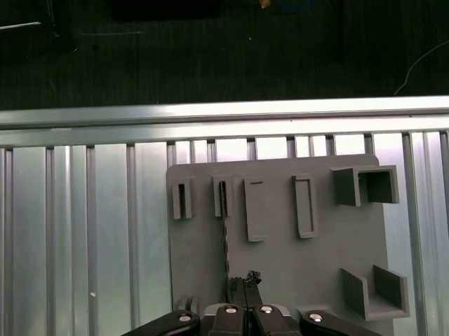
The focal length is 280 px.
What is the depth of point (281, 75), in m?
1.112
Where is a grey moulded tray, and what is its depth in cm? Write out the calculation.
Position in the image: (299, 220)
Endpoints: (170, 254), (385, 244)
Size in the image = √((385 - 170)² + (254 - 244)²) = 215 px
Actual size ≈ 20.7 cm
Depth = focal length · actual size / size in the image = 280 · 20.7 / 215 = 27.0 cm
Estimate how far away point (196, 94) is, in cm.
109.0
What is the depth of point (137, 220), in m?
0.269
